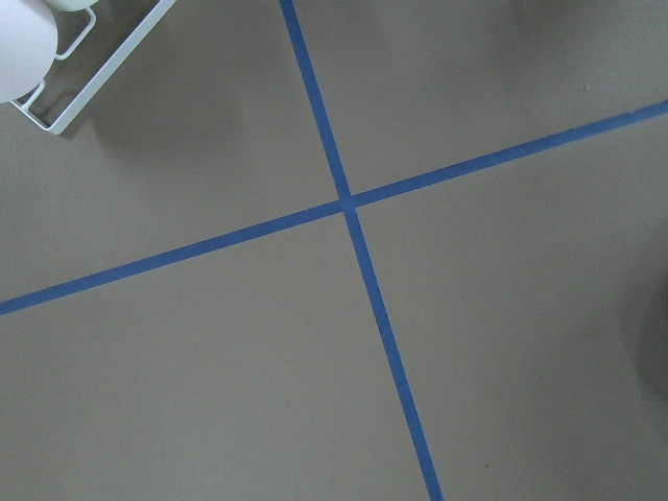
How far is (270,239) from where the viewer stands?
1.241ft

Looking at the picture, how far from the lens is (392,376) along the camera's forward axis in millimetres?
377

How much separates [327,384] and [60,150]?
0.278 meters

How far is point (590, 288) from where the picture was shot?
0.376m

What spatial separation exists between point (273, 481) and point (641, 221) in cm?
34.9

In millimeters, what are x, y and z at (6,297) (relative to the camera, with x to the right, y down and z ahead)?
(-258, 35, 380)

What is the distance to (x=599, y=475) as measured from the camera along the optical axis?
1.229ft

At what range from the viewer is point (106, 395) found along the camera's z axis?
1.243 feet

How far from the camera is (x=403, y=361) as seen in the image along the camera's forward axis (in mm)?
377

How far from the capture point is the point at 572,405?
0.375m

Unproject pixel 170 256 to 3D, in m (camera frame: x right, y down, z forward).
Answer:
(-0.128, 0.002, 0.379)

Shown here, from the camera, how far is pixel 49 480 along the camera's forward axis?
0.379m

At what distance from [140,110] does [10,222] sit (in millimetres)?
135

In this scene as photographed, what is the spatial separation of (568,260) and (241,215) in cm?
25.6

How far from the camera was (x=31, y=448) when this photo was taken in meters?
0.379

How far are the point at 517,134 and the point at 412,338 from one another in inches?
7.02

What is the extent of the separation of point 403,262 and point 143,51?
26.2 centimetres

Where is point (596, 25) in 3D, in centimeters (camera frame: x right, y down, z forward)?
(20.4, -17.8, 37.7)
